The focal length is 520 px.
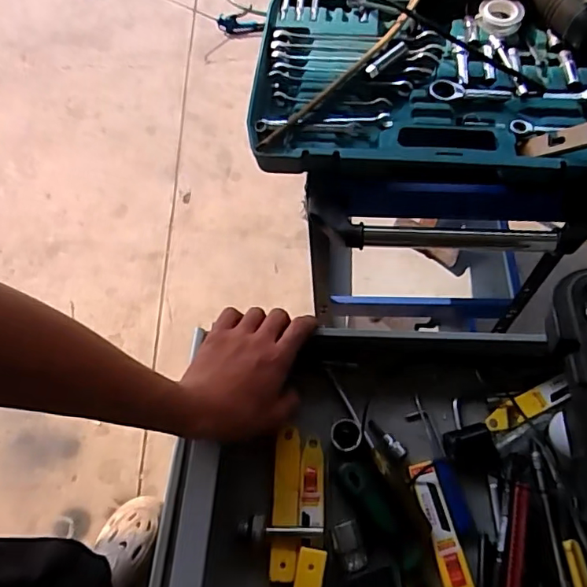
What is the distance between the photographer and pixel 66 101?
1626mm

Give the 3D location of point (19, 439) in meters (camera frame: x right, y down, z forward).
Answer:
(-0.570, 0.300, 1.156)

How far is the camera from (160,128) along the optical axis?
158.7 cm

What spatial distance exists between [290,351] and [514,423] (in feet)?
0.76

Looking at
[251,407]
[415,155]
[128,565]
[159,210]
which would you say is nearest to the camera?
[251,407]

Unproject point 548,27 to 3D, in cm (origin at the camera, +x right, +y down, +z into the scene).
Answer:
(34.7, -36.3, 66.0)

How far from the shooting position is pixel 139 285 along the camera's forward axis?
4.739 ft

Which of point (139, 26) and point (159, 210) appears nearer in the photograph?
point (159, 210)

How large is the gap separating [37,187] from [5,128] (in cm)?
21.0

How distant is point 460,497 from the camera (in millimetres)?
487

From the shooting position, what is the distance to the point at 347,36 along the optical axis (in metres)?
0.68

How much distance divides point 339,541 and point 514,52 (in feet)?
2.02

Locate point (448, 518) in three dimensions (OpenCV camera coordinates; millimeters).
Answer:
(142, 204, 481)

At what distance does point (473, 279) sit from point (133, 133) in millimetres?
1147

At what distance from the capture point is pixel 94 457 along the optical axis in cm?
114.5

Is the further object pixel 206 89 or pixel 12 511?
pixel 206 89

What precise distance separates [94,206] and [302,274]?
61.6cm

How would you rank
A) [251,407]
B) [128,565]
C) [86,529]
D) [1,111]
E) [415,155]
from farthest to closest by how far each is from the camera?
[1,111] > [86,529] > [128,565] > [415,155] > [251,407]

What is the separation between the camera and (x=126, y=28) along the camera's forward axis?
1.69 metres

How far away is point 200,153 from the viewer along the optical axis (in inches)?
59.76

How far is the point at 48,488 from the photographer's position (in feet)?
3.79

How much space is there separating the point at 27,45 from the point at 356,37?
4.951ft

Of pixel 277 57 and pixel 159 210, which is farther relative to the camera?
pixel 159 210
